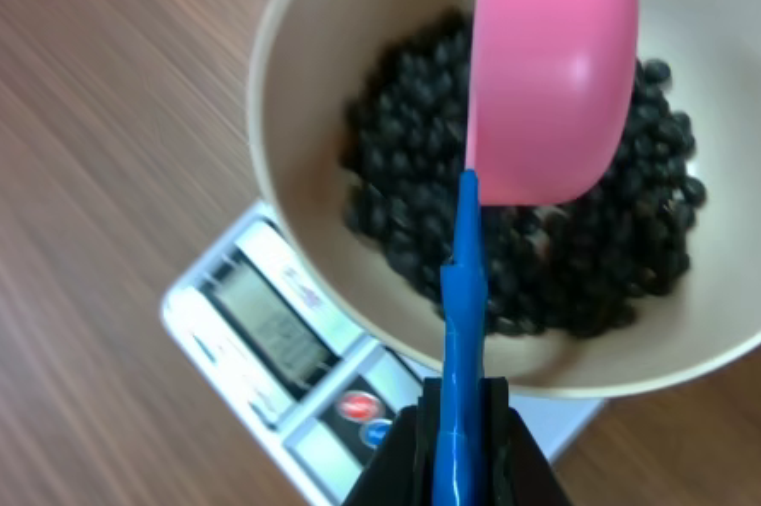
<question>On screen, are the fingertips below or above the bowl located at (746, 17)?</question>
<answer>below</answer>
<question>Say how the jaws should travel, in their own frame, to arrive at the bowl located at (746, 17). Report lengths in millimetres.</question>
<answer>right: 90 mm, up: 61 mm, forward: 117 mm</answer>
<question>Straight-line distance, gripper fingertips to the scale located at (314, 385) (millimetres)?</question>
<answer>132 mm</answer>
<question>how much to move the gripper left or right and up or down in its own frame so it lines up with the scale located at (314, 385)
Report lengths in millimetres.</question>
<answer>left: 57 mm, down: 71 mm</answer>
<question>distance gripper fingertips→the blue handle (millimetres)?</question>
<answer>24 mm</answer>
